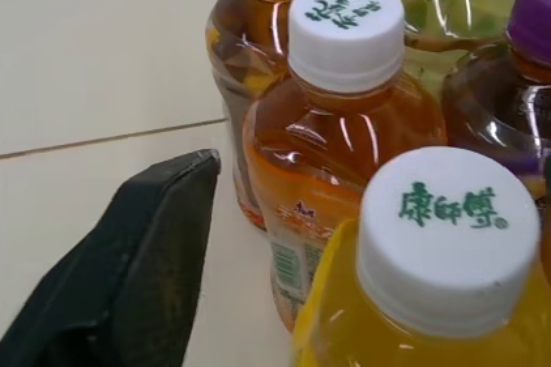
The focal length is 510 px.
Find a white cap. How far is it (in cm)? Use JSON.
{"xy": [445, 278], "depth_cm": 7.6}
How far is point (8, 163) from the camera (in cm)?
30.0
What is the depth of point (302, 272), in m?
0.18
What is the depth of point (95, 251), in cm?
6.4
